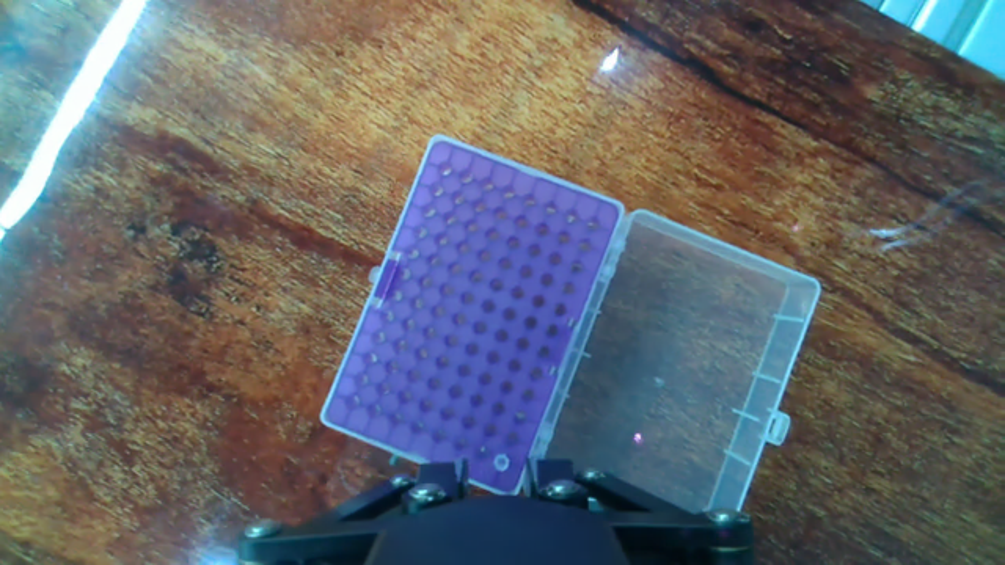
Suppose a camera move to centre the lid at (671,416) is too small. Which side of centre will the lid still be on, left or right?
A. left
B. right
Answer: B
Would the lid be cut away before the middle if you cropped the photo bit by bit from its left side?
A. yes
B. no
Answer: B
